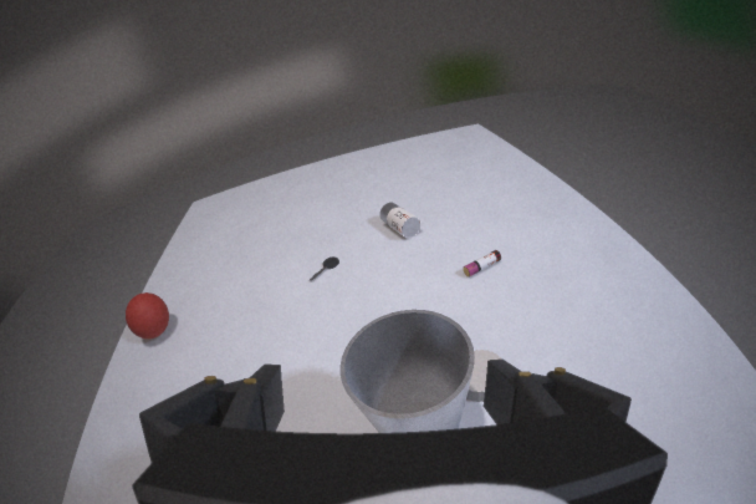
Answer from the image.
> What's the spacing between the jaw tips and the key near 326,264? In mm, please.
362 millimeters
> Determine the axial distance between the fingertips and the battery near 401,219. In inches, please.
14.1 inches
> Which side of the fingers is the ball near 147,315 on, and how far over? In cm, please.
left by 29.6 centimeters
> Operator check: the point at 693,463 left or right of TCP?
right
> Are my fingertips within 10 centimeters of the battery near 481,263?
no
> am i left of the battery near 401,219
yes
